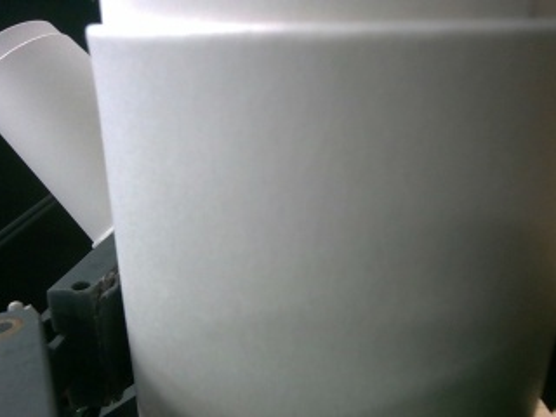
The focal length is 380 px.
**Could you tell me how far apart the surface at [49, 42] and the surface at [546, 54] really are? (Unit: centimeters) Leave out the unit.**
23.5

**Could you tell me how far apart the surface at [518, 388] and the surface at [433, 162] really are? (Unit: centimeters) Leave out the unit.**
4.6

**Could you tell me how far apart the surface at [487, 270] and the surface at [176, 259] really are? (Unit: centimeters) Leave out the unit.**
4.3

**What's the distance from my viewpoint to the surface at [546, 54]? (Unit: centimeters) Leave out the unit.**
4.0

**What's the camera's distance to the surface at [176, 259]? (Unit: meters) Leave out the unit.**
0.054

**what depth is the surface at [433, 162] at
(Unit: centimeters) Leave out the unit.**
4.4

